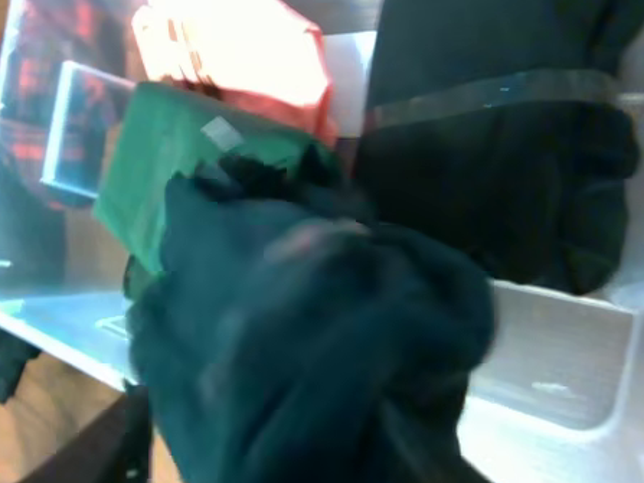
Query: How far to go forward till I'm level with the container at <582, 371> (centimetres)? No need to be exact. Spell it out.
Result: twelve centimetres
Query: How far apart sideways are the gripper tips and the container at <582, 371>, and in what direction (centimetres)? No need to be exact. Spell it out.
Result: sixteen centimetres right
